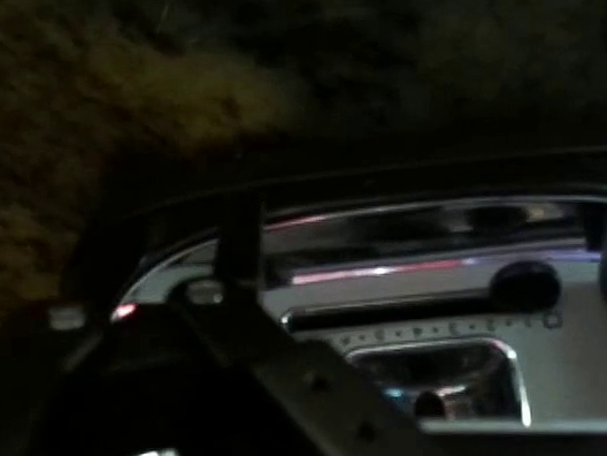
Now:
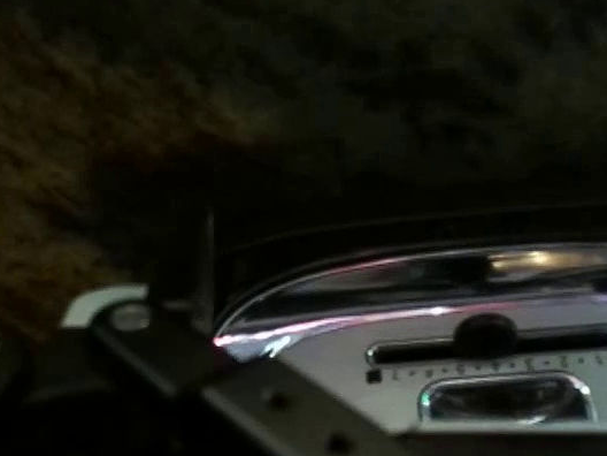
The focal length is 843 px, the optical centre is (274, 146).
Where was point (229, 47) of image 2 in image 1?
[101, 4]
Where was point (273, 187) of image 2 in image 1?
[170, 153]
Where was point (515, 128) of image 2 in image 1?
[421, 80]
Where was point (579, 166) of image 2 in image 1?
[494, 119]
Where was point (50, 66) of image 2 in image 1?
out of view
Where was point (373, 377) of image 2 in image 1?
hidden
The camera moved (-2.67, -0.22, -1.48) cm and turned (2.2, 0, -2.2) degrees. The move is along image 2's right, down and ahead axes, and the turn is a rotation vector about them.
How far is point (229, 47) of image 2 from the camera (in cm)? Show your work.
Match in image 1: (101, 4)
Lens distortion: small
With the camera's turn undone = (101, 4) rotated by (-2.2, 0, 2.2) degrees = (107, 31)
Shift in x = 107 − 229 = -122 px
Pixels from centre = 107 − 274 = -167 px
Depth = (focal length × move right − pixels from centre × move ahead) / shift = (843 × (-2.67) − (-167) × (-1.48)) / (-122) = (-2250.81 − 247.16) / (-122) = -2497.97 / (-122) = 20.5 cm
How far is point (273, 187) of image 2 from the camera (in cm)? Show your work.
Match in image 1: (170, 153)
Lens distortion: small
With the camera's turn undone = (170, 153) rotated by (-2.2, 0, 2.2) degrees = (169, 181)
Shift in x = 169 − 273 = -104 px
Pixels from centre = 169 − 274 = -105 px
Depth = (focal length × move right − pixels from centre × move ahead) / shift = (843 × (-2.67) − (-105) × (-1.48)) / (-104) = (-2250.81 − 155.4) / (-104) = -2406.21 / (-104) = 23.1 cm
